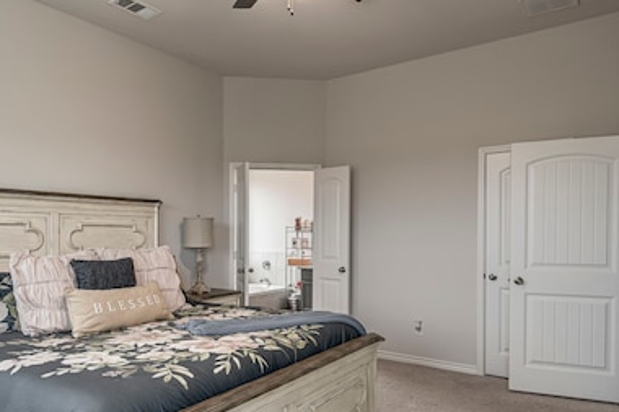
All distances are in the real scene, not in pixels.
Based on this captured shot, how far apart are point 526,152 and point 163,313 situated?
3.13m

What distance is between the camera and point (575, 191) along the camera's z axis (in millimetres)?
3962

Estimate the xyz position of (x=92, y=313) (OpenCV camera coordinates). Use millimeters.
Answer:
(-1152, 570, 2444)

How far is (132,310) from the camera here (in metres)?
2.64

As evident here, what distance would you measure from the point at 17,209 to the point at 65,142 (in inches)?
26.1

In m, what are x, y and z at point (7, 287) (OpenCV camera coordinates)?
(-1.68, 0.45, 2.54)

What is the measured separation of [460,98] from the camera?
4.74 m

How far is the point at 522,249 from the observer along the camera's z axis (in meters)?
4.12

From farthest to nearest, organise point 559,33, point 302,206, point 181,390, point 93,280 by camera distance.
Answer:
point 302,206 > point 559,33 > point 93,280 > point 181,390

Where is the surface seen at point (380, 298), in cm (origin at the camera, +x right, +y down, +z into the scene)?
(72, 97, 506)

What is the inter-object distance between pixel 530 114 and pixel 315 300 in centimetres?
272

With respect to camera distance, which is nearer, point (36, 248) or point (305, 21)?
point (36, 248)

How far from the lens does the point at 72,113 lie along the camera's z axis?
3577 mm

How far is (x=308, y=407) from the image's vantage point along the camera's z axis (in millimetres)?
2318

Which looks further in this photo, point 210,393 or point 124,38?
point 124,38

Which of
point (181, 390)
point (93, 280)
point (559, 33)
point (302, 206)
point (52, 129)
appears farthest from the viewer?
point (302, 206)

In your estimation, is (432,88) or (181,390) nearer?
(181,390)

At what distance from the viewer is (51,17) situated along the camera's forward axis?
3465 mm

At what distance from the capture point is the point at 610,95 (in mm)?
4140

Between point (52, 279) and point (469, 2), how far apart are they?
3.41 m

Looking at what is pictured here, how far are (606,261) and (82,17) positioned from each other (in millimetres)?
4381

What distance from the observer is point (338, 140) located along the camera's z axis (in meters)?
5.43

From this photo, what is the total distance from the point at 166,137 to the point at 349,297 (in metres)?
2.42
